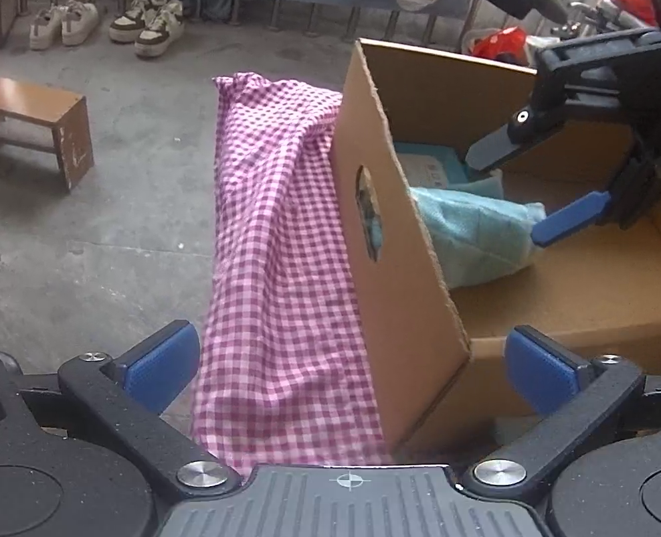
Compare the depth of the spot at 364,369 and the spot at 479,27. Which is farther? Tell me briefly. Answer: The spot at 479,27 is more distant.
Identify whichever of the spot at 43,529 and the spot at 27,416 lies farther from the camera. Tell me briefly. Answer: The spot at 27,416 is further away.
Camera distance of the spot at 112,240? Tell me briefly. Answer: Looks like 90.6 cm.
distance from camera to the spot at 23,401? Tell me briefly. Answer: Roughly 7.2 cm from the viewpoint.
